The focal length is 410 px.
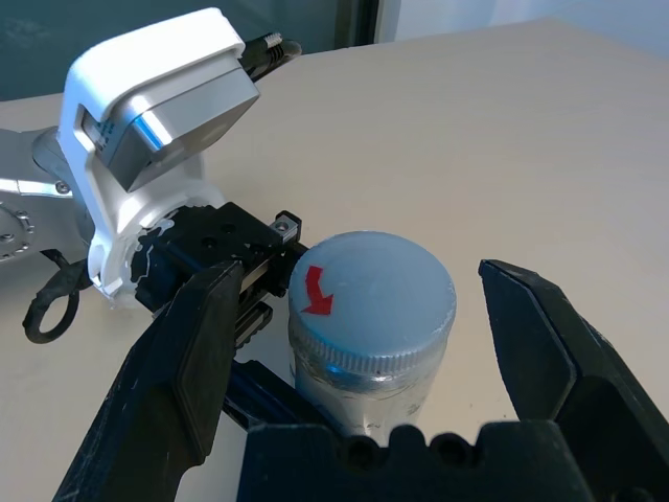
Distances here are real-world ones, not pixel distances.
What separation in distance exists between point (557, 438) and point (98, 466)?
7.0 centimetres

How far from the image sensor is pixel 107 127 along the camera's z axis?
0.122 metres

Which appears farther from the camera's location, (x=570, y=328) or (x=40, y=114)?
(x=40, y=114)

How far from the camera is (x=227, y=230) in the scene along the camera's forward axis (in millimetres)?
177

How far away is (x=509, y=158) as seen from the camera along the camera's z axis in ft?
1.574

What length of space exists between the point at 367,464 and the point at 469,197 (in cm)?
39.5

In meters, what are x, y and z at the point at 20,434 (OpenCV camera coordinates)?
(-0.176, 0.105, 0.234)

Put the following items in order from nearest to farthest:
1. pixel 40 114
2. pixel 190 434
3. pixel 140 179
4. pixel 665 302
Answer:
pixel 190 434
pixel 140 179
pixel 665 302
pixel 40 114

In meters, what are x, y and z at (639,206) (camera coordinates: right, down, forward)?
(0.324, -0.046, 0.425)

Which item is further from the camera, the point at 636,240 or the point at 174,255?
the point at 636,240

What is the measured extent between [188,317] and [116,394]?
22mm

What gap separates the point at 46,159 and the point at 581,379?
0.742ft

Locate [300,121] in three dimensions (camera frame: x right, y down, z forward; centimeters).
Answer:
(-3.5, -16.3, 51.9)

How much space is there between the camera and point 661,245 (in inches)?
15.11

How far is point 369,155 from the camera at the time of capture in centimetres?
46.9

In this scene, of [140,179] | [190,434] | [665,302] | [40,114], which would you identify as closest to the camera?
[190,434]

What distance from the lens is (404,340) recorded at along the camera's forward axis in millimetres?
117

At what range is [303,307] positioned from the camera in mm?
123

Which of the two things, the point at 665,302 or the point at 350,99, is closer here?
the point at 665,302

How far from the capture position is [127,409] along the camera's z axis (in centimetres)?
7.3

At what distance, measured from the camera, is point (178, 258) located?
157mm

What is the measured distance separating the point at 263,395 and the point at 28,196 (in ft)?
0.489

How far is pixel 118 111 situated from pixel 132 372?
0.076 meters
